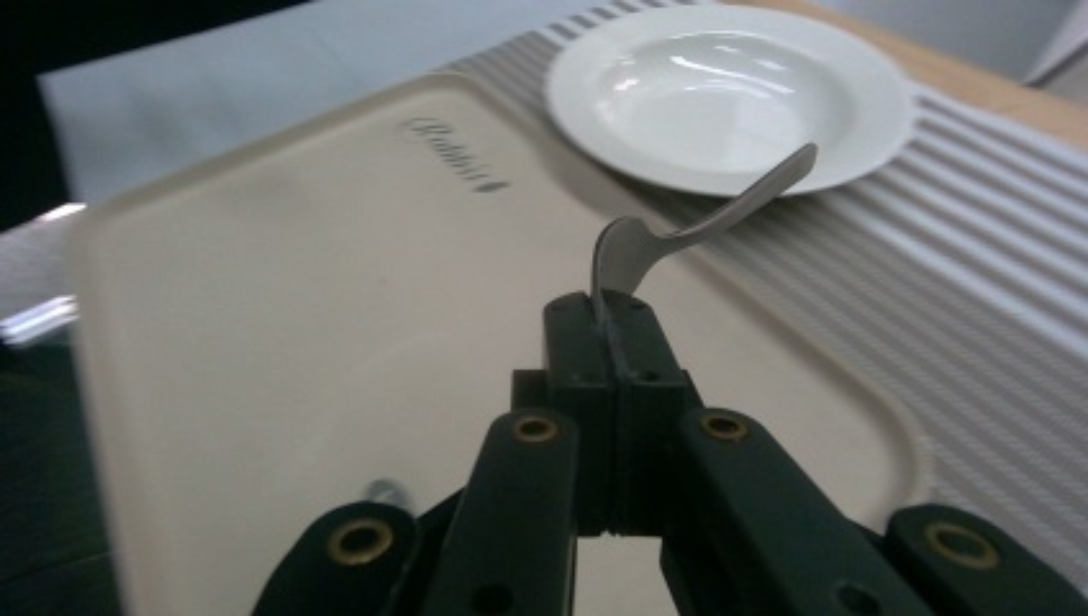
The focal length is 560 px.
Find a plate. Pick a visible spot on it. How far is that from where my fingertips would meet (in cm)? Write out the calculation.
Where the fingertips would meet: at (587, 340), depth ≈ 11.2 cm
Plate: at (730, 88), depth ≈ 36.5 cm
Forward = object depth - fingertip depth = 36.5 - 11.2 = 25.3 cm
Right of the fingertips ≈ 11.4 cm
Down from the fingertips ≈ -15.0 cm
Straight-line distance = √(forward² + right² + down²) = √(25.3² + 11.4² + (-15.0)²) = 31.5 cm
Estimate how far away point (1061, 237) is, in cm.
28.5
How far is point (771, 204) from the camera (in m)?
0.311
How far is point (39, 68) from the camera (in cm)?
44.8
